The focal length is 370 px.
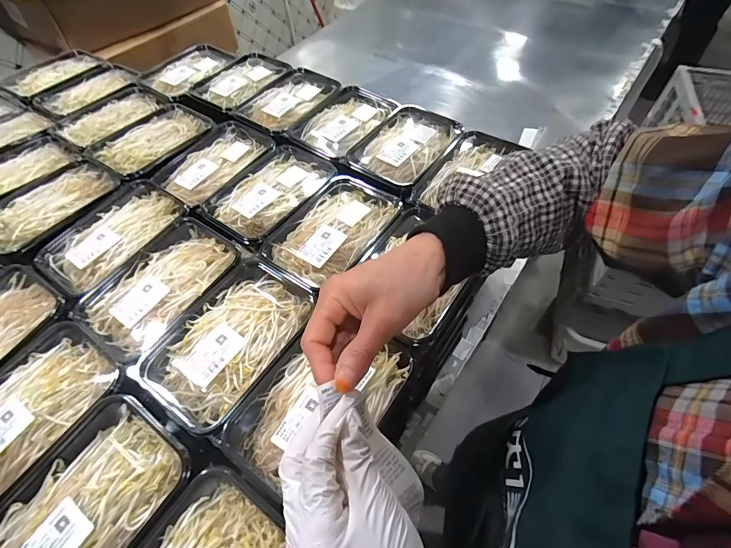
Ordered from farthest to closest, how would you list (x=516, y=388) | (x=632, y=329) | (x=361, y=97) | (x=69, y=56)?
1. (x=516, y=388)
2. (x=69, y=56)
3. (x=361, y=97)
4. (x=632, y=329)

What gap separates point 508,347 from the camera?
1.595 metres

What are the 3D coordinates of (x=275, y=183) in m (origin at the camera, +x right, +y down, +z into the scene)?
(-0.133, -0.133, 0.542)

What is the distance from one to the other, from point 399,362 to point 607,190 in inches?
9.67

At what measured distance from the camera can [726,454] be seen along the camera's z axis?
0.172 m

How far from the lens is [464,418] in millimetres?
1501

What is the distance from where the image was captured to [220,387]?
377mm

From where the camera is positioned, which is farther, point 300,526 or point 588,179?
point 588,179

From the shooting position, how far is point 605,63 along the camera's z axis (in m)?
1.612

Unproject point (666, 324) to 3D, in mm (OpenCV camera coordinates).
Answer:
(195, 33, 239)

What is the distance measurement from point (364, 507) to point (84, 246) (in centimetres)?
50.2

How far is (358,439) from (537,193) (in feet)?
0.782

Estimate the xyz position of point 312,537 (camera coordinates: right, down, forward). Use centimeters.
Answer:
(-2.8, 14.0, 19.7)

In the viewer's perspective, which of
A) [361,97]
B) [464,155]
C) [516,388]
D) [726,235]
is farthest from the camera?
[516,388]

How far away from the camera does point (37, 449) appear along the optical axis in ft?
1.181

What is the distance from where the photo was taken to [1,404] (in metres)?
0.377

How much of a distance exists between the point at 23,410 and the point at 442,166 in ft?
1.869

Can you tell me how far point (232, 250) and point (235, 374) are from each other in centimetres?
16.8

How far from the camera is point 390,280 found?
25.3 centimetres

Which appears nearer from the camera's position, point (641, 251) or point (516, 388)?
point (641, 251)

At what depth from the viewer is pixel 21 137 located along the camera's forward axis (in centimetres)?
66.1

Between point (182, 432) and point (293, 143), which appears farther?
point (293, 143)

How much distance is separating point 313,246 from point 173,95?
0.501 meters
